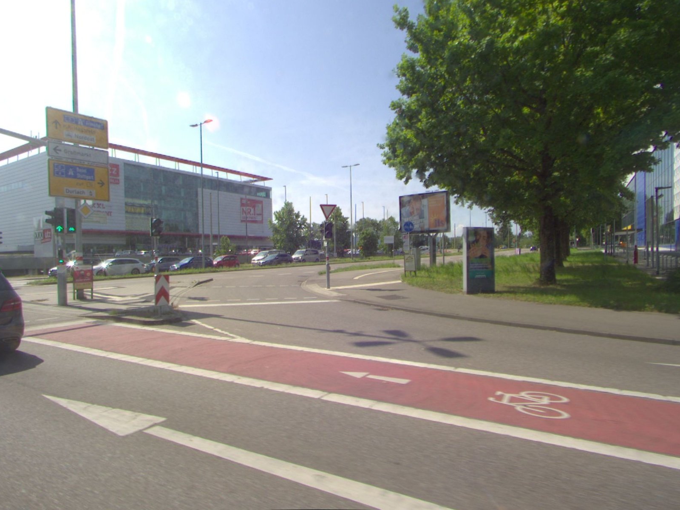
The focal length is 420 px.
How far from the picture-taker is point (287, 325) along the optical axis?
32.4 feet

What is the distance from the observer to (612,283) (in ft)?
60.1

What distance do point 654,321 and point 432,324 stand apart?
503 centimetres

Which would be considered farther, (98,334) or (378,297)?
(378,297)

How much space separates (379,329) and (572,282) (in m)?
14.2

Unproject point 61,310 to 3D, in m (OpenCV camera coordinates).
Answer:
(-8.45, 1.61, 12.19)

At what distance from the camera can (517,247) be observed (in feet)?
186

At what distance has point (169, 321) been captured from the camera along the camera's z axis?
10012mm

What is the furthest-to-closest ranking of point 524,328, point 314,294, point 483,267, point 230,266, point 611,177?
point 230,266 → point 314,294 → point 483,267 → point 611,177 → point 524,328

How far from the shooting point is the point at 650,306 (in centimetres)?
1140

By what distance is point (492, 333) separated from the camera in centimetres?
911

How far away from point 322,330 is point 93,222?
1174 centimetres

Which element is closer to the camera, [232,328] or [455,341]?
[455,341]

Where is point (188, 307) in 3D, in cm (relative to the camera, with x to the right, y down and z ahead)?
(-486, 161, 1309)

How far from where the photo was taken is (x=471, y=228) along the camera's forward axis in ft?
52.1

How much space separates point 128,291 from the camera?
17819 mm

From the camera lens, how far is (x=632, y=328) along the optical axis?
9374 millimetres

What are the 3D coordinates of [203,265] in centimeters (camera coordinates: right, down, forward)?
(-1230, 91, 3698)

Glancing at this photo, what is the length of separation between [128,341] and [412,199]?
26057 mm

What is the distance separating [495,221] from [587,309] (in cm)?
3169

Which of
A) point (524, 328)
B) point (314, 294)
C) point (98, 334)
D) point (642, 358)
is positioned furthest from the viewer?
point (314, 294)

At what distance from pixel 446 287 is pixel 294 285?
813 cm

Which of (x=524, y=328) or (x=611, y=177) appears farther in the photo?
(x=611, y=177)
